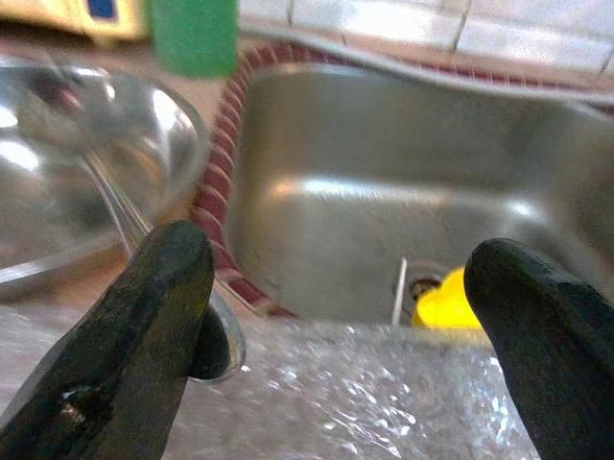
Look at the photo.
camera-to-surface at (2, 52) minus camera-to-surface at (41, 134) in millimetres? Reply in plain English. Answer: The depth of the surface at (2, 52) exceeds that of the surface at (41, 134) by 69 millimeters.
camera-to-surface at (215, 309) minus camera-to-surface at (7, 422) in millimetres? Reply in plain English. Answer: The depth of the surface at (215, 309) exceeds that of the surface at (7, 422) by 41 millimeters.
camera-to-surface at (353, 252) minus camera-to-surface at (31, 152) in millimetres? Reply in plain English. Answer: The depth of the surface at (353, 252) exceeds that of the surface at (31, 152) by 209 millimeters.
